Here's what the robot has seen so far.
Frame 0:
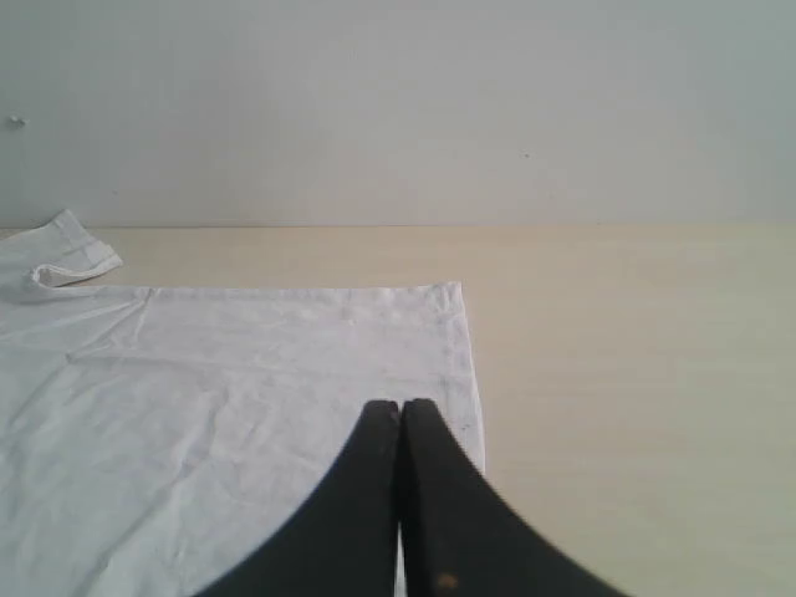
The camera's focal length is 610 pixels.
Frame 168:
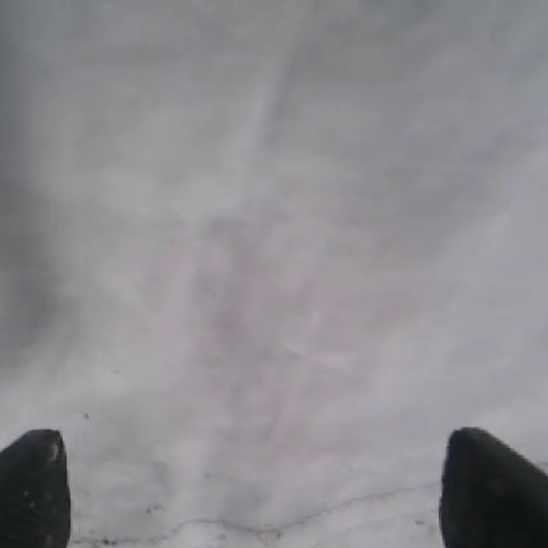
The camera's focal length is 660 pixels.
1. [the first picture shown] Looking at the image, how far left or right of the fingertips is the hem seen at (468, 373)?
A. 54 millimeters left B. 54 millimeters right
B
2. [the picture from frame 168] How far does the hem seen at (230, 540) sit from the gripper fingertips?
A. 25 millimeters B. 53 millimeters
B
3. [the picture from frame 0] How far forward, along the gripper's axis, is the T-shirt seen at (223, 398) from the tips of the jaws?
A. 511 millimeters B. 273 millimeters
B
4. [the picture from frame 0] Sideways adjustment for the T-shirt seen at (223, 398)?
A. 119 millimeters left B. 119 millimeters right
A
